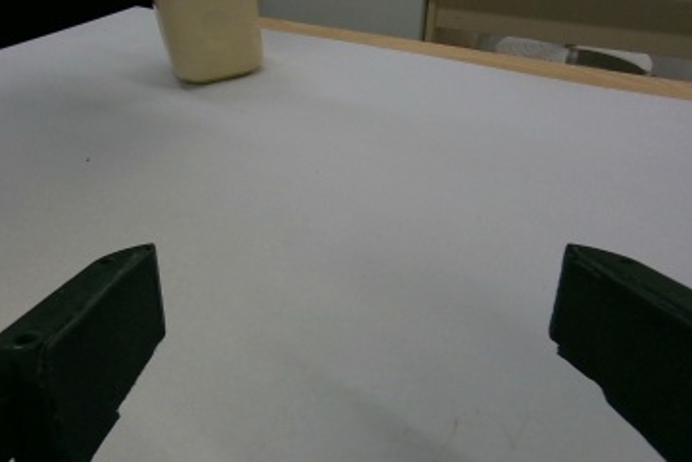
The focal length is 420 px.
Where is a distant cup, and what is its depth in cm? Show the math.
Pixel: (206, 37)
Edge pixels: (164, 42), (260, 42)
Size in pixels = 260 − 164 = 96 px
True size ≈ 8.1 cm
Distance from the camera = focal length × true size / size in pixels = 420 × 8.1 / 96 = 35.4 cm
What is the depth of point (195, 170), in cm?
27.4
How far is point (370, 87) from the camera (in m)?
0.351
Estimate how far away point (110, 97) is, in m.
0.371
